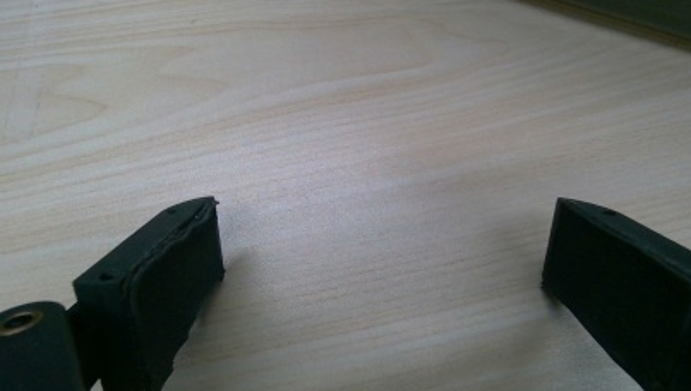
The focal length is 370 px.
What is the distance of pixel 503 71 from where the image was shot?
5.28 inches

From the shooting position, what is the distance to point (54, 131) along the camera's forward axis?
0.13 m

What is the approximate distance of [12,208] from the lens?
0.11 m

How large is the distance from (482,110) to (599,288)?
72 mm

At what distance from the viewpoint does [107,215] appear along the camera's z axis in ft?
0.37

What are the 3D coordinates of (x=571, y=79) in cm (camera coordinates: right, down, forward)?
(8.1, -4.2, 13.2)

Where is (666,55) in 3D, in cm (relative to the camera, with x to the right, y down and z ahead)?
(12.0, -5.2, 13.6)

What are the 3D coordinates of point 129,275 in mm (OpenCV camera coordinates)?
(-35, 13, 61)

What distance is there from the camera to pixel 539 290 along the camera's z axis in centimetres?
9.9

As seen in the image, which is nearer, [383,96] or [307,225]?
[307,225]

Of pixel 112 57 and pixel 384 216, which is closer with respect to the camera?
pixel 384 216

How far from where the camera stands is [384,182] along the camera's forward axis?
115 mm

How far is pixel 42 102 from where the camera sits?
0.430 ft

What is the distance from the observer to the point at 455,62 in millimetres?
136

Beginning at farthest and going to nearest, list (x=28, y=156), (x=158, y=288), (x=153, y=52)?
(x=153, y=52)
(x=28, y=156)
(x=158, y=288)

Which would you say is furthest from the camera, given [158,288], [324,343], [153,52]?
[153,52]

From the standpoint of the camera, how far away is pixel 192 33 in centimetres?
14.5

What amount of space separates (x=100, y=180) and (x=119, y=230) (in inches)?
0.77

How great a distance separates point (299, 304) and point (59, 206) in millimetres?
80

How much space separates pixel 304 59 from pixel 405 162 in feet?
0.18

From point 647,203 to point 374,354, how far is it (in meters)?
0.09
